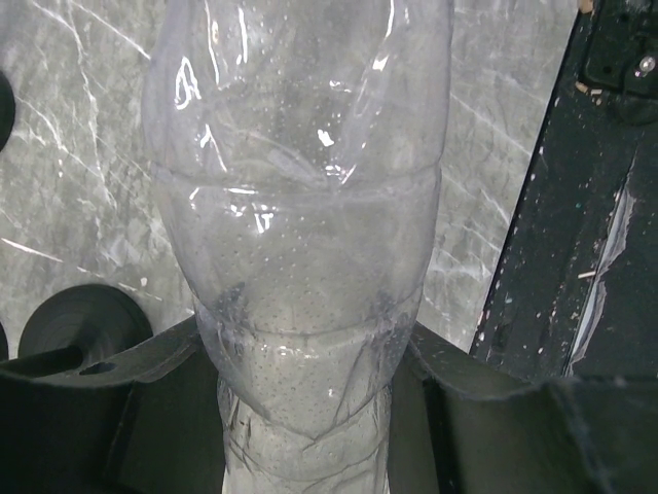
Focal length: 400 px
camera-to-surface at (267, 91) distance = 67 millimeters
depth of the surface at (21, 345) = 316 millimeters
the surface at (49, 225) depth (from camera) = 338 millimeters
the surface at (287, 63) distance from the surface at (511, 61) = 298 millimeters
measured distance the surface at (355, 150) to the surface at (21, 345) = 361 millimeters
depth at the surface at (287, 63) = 67 millimeters
